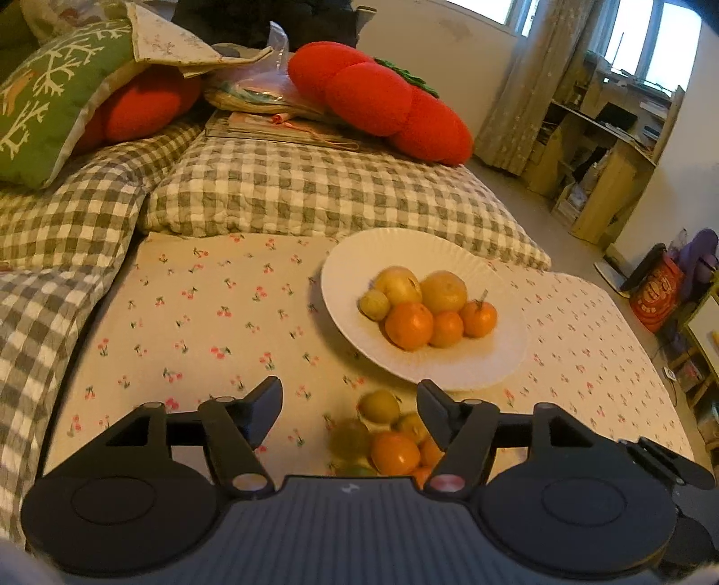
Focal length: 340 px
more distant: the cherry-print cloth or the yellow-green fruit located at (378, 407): cherry-print cloth
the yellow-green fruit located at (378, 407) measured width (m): 0.029
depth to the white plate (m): 0.280
